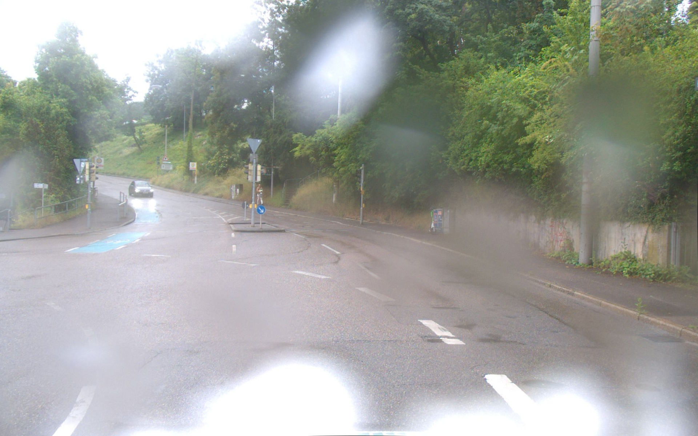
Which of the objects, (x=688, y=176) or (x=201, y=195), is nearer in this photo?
(x=688, y=176)

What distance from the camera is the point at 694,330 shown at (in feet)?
25.4

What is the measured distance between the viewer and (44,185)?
99.2ft

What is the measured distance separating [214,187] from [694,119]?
5773 cm

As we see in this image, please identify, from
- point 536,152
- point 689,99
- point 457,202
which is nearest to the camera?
point 689,99

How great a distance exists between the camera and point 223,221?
3441 cm

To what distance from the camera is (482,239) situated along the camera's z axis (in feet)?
77.1

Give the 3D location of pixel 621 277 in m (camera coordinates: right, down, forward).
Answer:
(5.86, 1.31, 12.89)

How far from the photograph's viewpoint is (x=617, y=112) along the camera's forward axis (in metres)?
12.6

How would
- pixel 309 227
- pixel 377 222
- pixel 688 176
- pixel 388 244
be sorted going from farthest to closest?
pixel 377 222 → pixel 309 227 → pixel 388 244 → pixel 688 176

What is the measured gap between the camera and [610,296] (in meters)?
10.3

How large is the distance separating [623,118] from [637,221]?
241 centimetres

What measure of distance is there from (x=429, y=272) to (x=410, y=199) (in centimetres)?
1867

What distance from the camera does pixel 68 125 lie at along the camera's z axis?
35.3 m

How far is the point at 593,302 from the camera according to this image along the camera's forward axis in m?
10.3

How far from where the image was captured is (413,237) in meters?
24.7

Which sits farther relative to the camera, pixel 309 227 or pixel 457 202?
pixel 309 227

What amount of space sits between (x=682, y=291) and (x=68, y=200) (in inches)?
1336

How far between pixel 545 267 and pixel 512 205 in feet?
22.6

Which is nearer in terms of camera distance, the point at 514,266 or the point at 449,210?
the point at 514,266

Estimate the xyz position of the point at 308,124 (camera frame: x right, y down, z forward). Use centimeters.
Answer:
(-448, -844, 5750)

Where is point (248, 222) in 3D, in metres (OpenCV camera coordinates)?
(-5.91, 0.44, 32.71)

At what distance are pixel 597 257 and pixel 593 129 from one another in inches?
132
